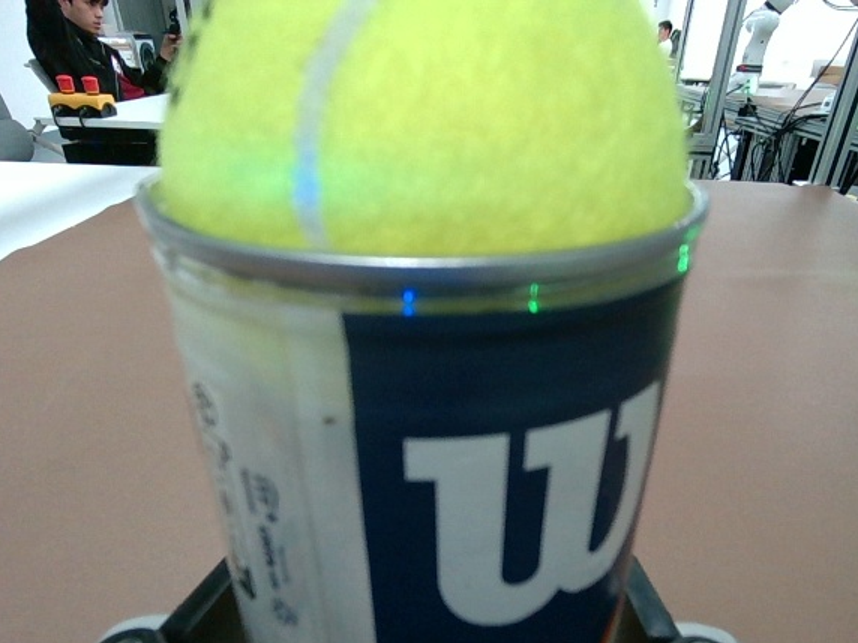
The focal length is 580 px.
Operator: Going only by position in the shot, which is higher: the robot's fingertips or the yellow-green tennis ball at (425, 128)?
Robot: the yellow-green tennis ball at (425, 128)
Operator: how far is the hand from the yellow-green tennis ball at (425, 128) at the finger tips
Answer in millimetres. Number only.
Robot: 134
